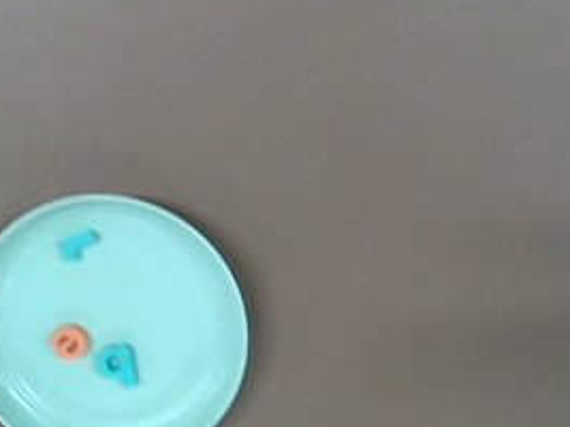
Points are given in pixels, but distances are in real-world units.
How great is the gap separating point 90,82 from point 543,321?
1.186 feet

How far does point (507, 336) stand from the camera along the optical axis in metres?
0.60

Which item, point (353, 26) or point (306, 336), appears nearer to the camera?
point (353, 26)

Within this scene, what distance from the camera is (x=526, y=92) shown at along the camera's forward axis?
570 millimetres

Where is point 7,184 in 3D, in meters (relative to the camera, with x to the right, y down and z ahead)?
(-0.195, -0.020, 0.572)

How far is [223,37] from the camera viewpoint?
0.56 meters

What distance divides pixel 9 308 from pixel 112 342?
0.250ft

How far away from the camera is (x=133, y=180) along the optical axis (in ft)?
1.88

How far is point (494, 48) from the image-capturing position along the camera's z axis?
56.3 centimetres

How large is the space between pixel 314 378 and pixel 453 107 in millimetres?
217

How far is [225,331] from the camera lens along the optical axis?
22.92 inches

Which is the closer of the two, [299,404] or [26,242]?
[26,242]

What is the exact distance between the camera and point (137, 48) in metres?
0.56

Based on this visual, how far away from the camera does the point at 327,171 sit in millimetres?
576

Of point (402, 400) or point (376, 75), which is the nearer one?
point (376, 75)

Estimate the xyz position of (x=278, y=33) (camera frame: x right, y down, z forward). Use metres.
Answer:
(-0.005, -0.122, 0.557)

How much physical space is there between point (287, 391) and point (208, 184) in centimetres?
16.2

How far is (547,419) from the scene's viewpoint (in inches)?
24.25

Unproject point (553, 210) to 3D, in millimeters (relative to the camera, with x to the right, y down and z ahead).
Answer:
(187, -2, 586)

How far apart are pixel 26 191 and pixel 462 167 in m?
0.30

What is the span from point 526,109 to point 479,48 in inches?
2.12
